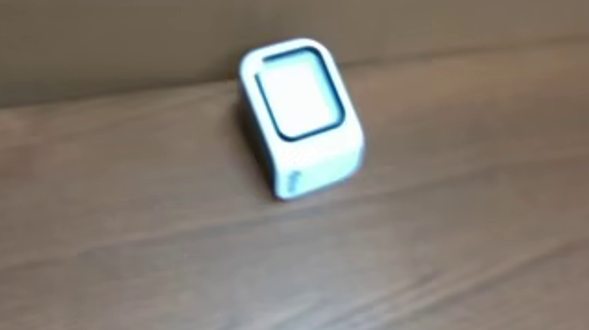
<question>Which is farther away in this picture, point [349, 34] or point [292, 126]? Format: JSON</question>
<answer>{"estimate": "point [349, 34]"}</answer>
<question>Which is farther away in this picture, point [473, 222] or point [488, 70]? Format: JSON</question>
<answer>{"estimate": "point [488, 70]"}</answer>
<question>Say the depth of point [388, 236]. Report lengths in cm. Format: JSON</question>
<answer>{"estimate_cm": 57.0}</answer>
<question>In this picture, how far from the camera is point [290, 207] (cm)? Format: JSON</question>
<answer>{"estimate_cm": 57.3}</answer>
